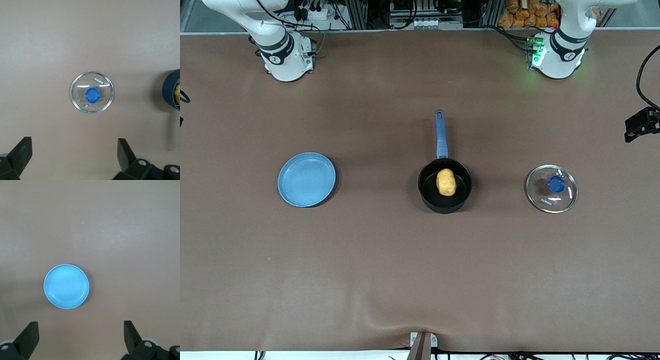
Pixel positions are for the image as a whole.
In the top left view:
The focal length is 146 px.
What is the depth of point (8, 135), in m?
0.63
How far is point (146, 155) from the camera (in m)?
0.64
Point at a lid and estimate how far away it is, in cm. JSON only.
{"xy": [92, 92], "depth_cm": 52.3}
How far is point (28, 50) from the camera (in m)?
0.56
